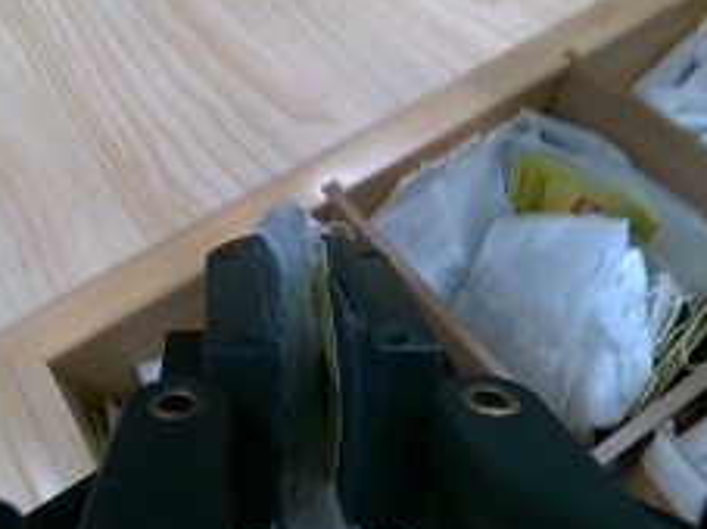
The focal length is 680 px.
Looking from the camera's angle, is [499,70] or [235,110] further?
[235,110]

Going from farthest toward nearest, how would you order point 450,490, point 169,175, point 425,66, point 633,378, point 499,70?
point 425,66 > point 169,175 > point 499,70 > point 633,378 > point 450,490

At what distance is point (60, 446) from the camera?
11.4 cm

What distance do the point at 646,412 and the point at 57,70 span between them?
9.62 inches

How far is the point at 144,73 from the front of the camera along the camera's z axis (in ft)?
0.869

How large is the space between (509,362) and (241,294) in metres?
0.075

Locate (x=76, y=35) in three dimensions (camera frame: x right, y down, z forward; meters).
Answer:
(-0.120, -0.100, 0.276)

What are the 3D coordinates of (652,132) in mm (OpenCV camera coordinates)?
(63, -29, 159)

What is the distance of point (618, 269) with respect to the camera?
139mm

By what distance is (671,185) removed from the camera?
0.523 feet

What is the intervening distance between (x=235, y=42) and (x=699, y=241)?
0.196 meters

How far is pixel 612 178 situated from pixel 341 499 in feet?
0.326

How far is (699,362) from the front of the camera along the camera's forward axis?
0.142m

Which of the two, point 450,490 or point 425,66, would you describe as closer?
point 450,490

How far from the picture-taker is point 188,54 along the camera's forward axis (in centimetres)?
27.1

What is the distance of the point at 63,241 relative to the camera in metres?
0.221

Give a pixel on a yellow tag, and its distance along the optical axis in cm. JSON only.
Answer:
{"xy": [328, 350], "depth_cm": 9.0}

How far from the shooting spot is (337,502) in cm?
9.0
